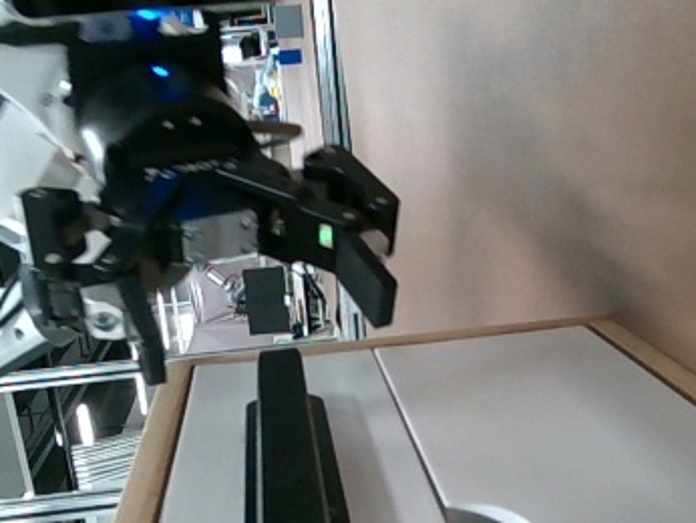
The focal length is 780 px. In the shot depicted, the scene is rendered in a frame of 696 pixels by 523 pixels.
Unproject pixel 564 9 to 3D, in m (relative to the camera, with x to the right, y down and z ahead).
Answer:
(0.103, -0.120, 0.379)

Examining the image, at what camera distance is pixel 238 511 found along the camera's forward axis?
8.26 inches

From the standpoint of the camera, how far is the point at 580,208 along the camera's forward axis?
382mm

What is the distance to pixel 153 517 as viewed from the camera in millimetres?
211

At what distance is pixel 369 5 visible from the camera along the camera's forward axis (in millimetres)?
974

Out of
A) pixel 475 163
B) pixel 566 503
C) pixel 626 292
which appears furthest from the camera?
pixel 475 163

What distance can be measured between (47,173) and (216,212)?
95 mm

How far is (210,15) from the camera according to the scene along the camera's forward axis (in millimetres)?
318

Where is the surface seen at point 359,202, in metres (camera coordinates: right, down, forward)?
(0.005, -0.025, 0.345)

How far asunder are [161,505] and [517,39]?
33.6cm

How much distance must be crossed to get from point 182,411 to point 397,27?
1.990 ft

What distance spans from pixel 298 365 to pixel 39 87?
0.172 metres

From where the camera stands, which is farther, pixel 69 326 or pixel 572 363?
pixel 69 326

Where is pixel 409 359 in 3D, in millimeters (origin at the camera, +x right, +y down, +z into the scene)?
(25, 41, 320)

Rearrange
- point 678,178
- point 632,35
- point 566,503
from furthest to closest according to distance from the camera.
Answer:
point 632,35 → point 678,178 → point 566,503

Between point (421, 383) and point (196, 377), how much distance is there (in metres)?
0.091

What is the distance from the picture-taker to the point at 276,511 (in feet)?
0.529

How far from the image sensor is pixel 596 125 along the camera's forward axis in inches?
14.00

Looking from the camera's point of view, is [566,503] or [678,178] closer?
[566,503]

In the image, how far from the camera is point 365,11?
101.8 cm

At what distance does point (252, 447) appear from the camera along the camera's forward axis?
220mm

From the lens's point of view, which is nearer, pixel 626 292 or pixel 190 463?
pixel 190 463

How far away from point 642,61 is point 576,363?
0.120 metres
